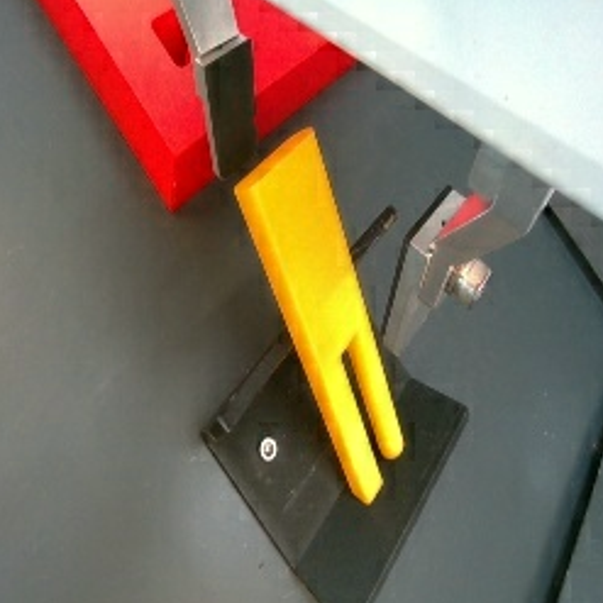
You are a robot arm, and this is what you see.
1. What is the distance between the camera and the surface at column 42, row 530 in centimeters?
roughly 17.7 centimeters
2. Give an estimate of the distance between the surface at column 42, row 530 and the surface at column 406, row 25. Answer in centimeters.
roughly 21.6 centimeters
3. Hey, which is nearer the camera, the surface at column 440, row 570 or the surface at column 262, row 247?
the surface at column 262, row 247
